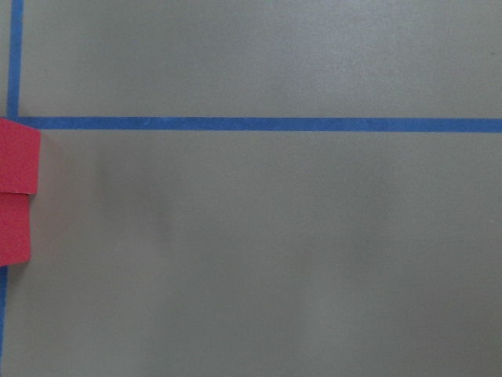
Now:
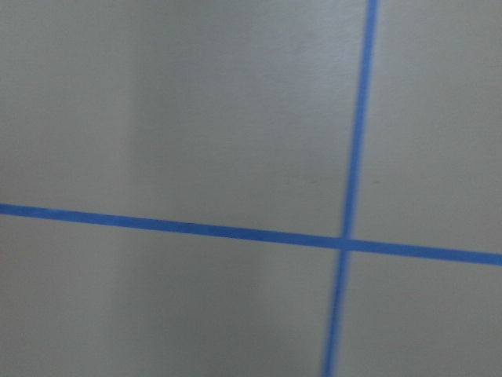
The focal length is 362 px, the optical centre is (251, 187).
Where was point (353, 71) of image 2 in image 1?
out of view
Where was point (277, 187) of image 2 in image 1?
[445, 64]
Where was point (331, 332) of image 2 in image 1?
out of view
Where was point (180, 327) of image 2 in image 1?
[335, 248]
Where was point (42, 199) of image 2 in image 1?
[149, 106]
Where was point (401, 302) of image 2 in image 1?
out of view
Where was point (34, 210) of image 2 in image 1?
[139, 121]
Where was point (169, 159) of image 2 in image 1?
[303, 42]
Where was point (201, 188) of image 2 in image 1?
[346, 75]
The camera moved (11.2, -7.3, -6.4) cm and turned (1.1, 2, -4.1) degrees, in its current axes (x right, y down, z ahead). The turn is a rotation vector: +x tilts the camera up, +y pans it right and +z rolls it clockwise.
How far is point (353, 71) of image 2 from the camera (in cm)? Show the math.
In image 1: out of view, so can't triangulate
Estimated depth ≈ 33.2 cm
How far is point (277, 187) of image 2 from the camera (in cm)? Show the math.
In image 1: (445, 64)
Lens distortion: small
Corrected for the turn = (445, 64) rotated by (-1.1, -2, 4.1) degrees = (436, 87)
Shift in x = 436 - 277 = 159 px
Pixels from centre = 436 - 251 = 185 px
Depth = (focal length × move right - pixels from centre × move ahead) / shift = (362 × 11.2 - 185 × (-6.4)) / 159 = (4054.4 - (-1184)) / 159 = 5238.4 / 159 = 32.9 cm
